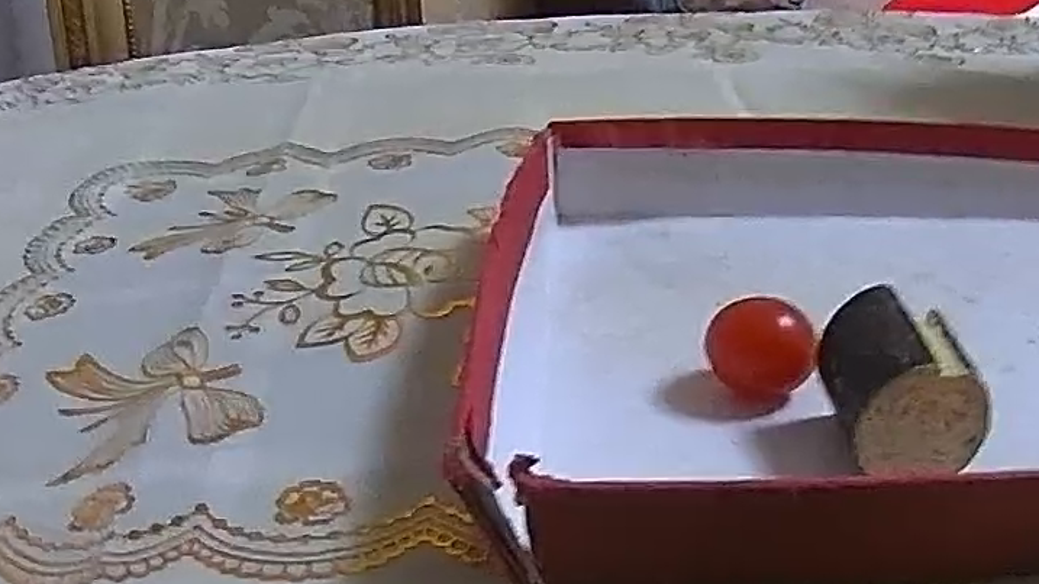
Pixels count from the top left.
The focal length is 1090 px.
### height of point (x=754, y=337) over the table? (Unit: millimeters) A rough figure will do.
20mm

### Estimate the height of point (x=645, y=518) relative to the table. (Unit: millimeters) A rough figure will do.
25mm

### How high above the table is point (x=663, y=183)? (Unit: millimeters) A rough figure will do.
17mm

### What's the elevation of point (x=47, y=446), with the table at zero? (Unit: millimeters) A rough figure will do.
0mm

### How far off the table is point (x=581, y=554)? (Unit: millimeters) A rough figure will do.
16mm

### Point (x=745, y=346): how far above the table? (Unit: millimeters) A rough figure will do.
18mm

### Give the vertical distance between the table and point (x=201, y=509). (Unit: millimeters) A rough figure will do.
0mm

